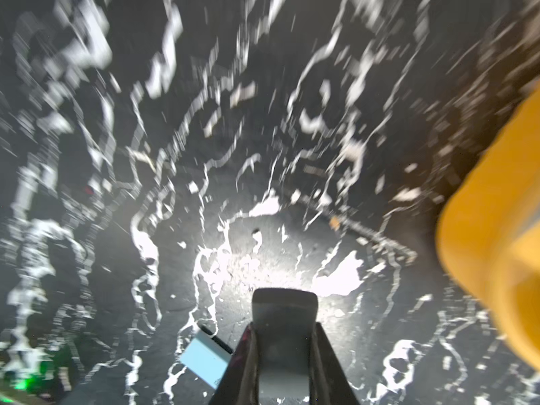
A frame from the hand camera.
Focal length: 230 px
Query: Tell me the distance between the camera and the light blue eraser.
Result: Approx. 17.7 cm
